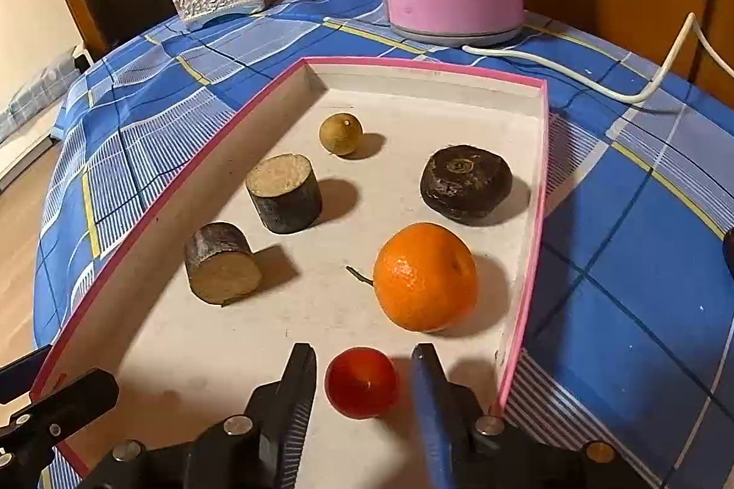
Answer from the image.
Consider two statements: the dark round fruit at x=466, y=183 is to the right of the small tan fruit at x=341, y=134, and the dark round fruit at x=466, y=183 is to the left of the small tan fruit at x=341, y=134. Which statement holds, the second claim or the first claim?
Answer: The first claim
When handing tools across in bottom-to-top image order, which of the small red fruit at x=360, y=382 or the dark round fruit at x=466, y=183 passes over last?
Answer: The dark round fruit
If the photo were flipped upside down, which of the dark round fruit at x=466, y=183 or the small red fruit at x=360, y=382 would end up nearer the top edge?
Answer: The small red fruit
